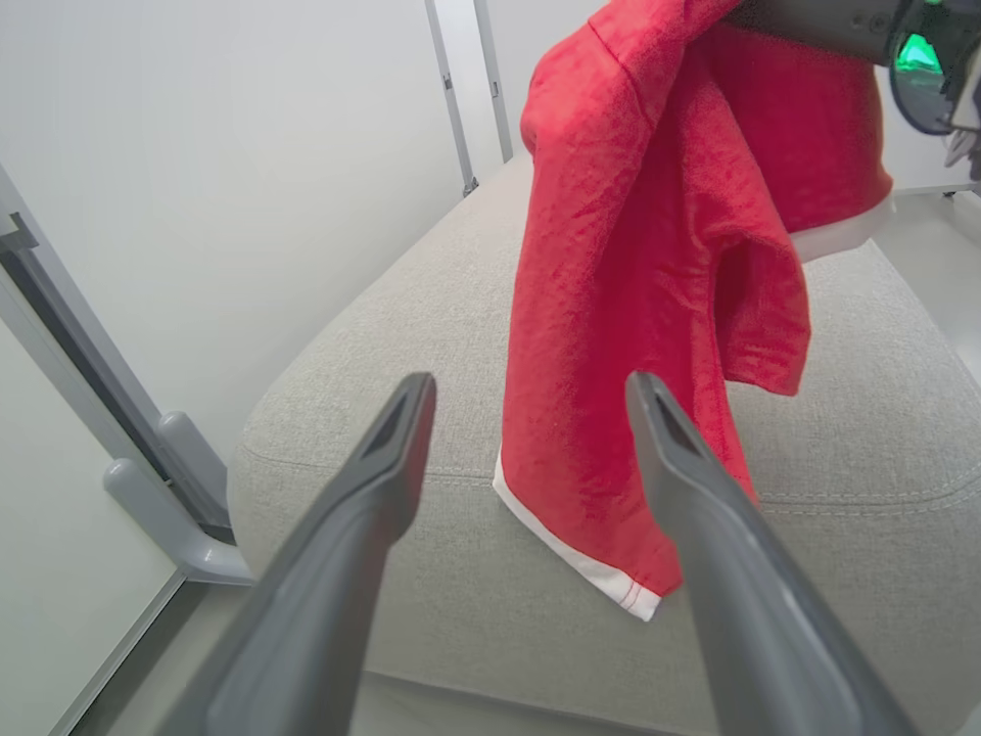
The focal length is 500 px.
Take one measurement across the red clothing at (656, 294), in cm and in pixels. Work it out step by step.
Real size ~ 12.0 cm
Edges: (525, 233), (803, 362)
Size in the image = sqrt((803 - 525)**2 + (362 - 233)**2) = 306 px
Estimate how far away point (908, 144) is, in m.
1.18
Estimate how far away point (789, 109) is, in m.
0.17
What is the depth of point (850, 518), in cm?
24.8
